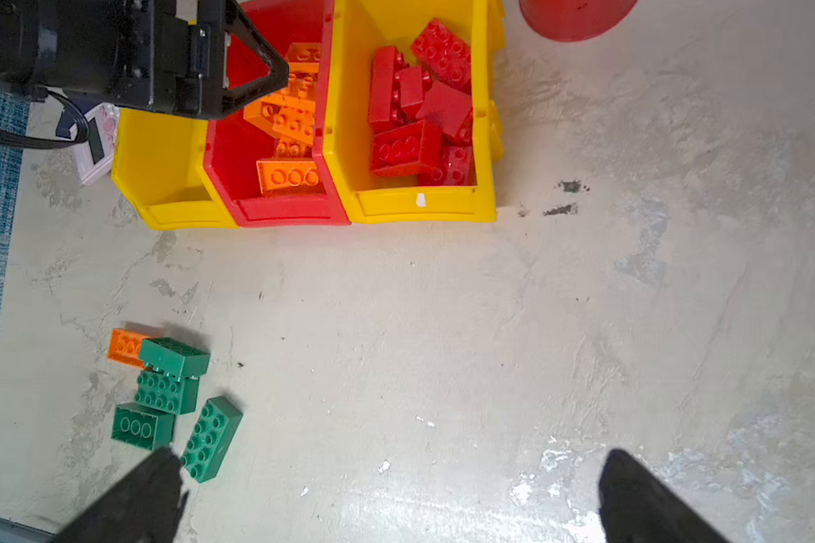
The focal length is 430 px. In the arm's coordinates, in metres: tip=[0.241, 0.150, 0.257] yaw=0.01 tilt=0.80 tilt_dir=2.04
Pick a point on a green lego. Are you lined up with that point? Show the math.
Green lego: at (217, 424)
Going straight down, the gripper lands at: (525, 389)
Offset right in the picture ~ -0.274 m
Offset up in the picture ~ -0.035 m
Picture right, in the arm's axes = (cos(yaw), sin(yaw)) = (cos(0.01), sin(0.01)) = (1.000, 0.010)
Picture up, in the arm's axes = (-sin(yaw), cos(yaw)) = (-0.010, 1.000)
Move = offset right * picture right + offset up * picture up = -0.274 * (1.000, 0.010) + (-0.035) * (-0.010, 1.000) = (-0.274, -0.038) m
New position = tip + move = (0.241, 0.150) + (-0.274, -0.038) = (-0.033, 0.112) m
Length of the move = sqrt((-0.274)**2 + (-0.038)**2) = 0.277 m
Lined up (within 0.02 m)? 0.277 >= 0.02, so no
